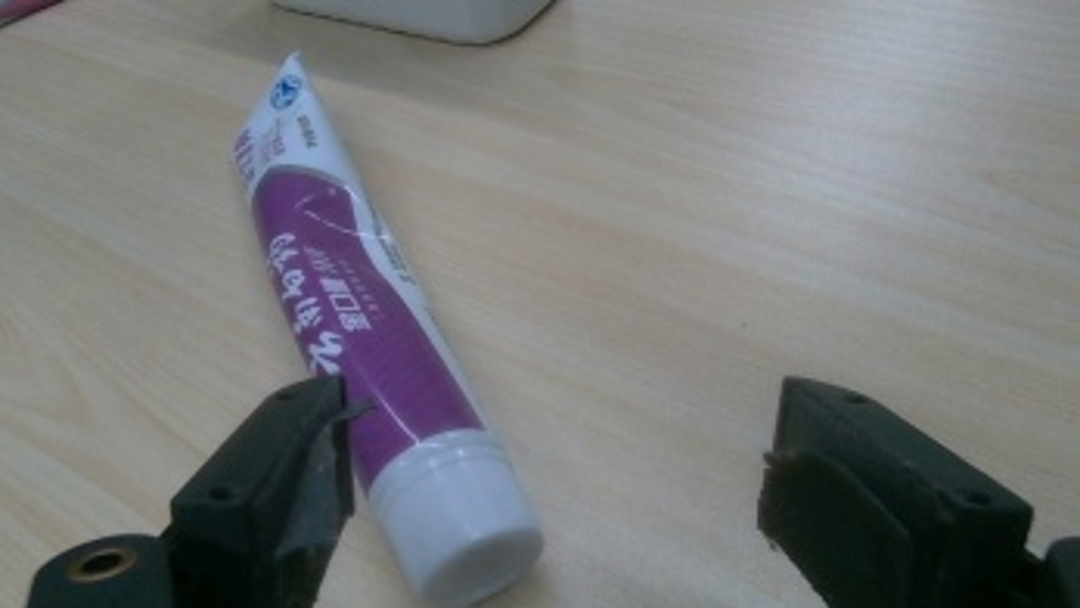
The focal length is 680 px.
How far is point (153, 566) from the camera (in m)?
0.063
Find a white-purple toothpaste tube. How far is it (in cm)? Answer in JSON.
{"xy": [432, 469], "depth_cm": 12.6}
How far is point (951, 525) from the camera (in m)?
0.065
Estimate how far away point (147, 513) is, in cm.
16.4
